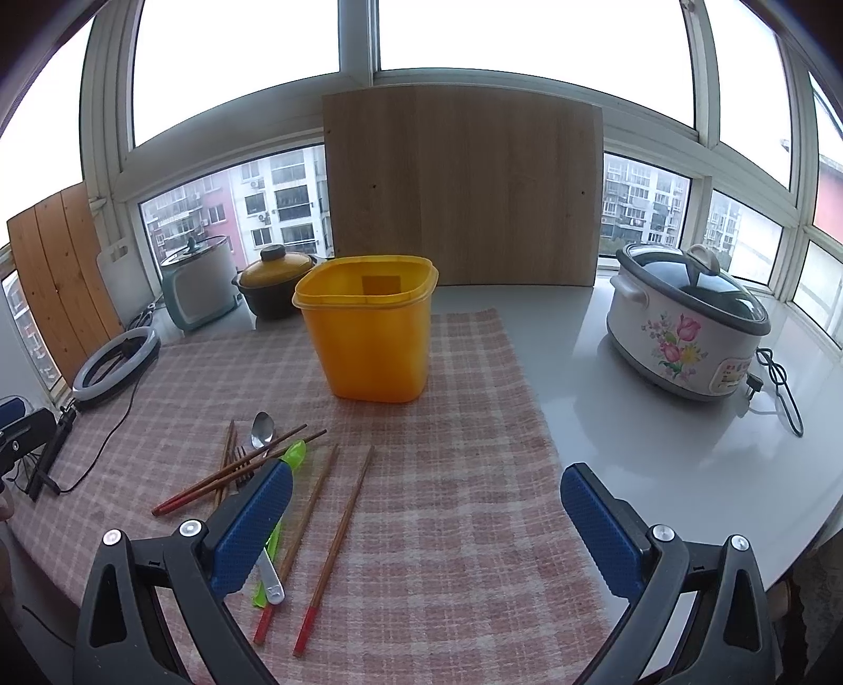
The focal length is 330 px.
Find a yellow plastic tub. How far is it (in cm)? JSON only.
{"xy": [364, 307], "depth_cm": 28.5}
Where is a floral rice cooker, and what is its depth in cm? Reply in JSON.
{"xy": [680, 320], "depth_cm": 29.6}
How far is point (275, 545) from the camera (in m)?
0.233
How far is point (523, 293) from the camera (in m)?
0.605
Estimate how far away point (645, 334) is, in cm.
35.1
